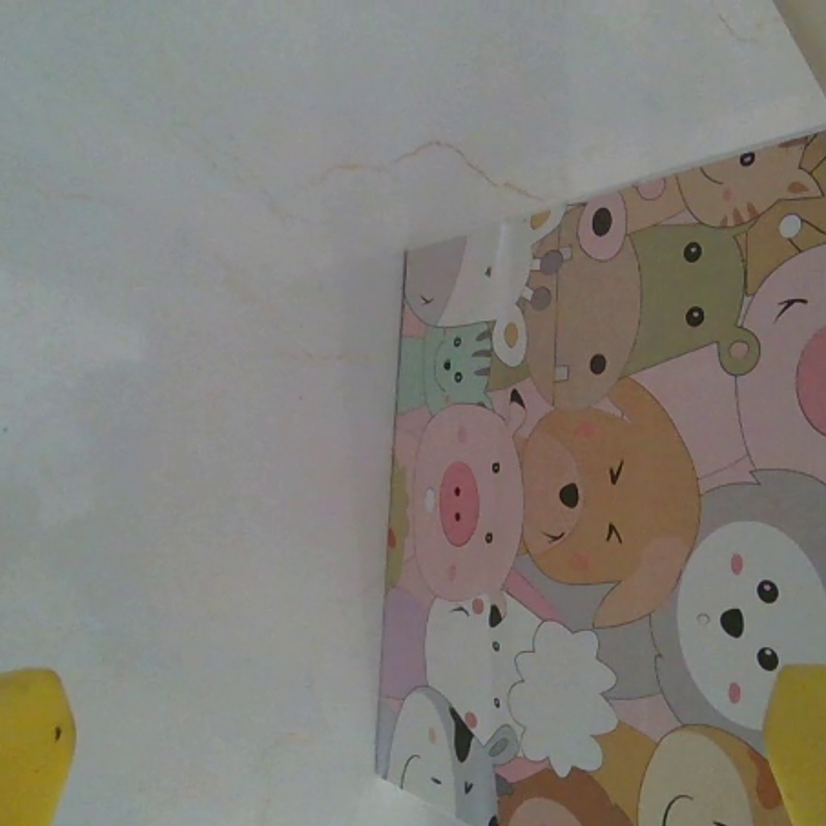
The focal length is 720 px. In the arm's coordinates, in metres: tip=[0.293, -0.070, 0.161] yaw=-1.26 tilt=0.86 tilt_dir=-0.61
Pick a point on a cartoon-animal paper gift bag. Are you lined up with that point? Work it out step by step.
Cartoon-animal paper gift bag: pixel (690, 451)
Spot straight below the gripper: (64, 574)
Offset right in the image ≈ 0.118 m
Offset up in the image ≈ 0.033 m
Image right, in the arm's axes = (cos(yaw), sin(yaw)) = (cos(-1.26), sin(-1.26)) = (0.306, -0.952)
Image up, in the arm's axes = (-sin(yaw), cos(yaw)) = (0.952, 0.306)
Move = offset right × image right + offset up × image up = 0.118 × (0.306, -0.952) + 0.033 × (0.952, 0.306) = (0.068, -0.102) m
Goal = tip + move = (0.293, -0.070) + (0.068, -0.102) = (0.361, -0.172) m
Distance to move = √(0.068² + (-0.102)²) = 0.123 m
Lined up (within 0.02 m)? 0.123 ≥ 0.02, so no
